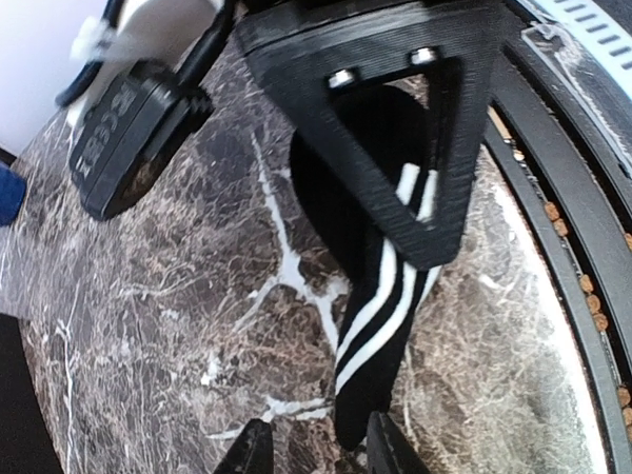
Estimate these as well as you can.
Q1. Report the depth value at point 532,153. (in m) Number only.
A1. 0.147

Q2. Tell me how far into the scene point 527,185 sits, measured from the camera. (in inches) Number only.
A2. 5.6

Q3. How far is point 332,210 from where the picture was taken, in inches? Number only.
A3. 5.6

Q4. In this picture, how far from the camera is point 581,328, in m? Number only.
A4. 0.114

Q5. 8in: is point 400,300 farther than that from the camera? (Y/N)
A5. N

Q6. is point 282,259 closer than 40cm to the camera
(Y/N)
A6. Y

